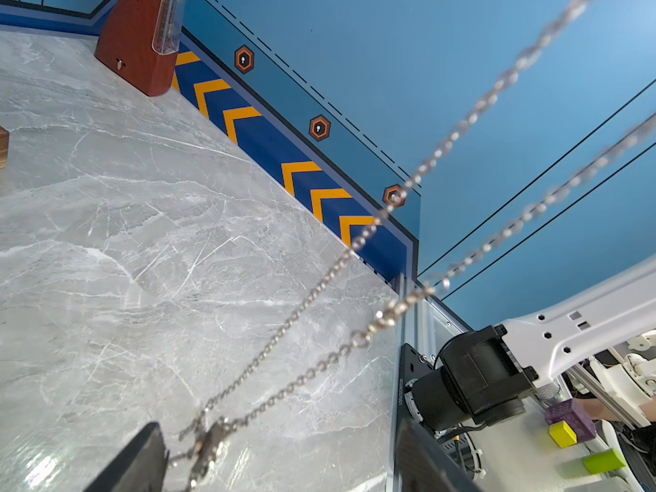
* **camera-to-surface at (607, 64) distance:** 54 centimetres
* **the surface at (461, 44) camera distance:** 56 centimetres
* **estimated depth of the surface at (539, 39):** 53 centimetres
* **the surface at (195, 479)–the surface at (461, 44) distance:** 65 centimetres
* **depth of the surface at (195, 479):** 21 centimetres
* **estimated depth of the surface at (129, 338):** 25 centimetres
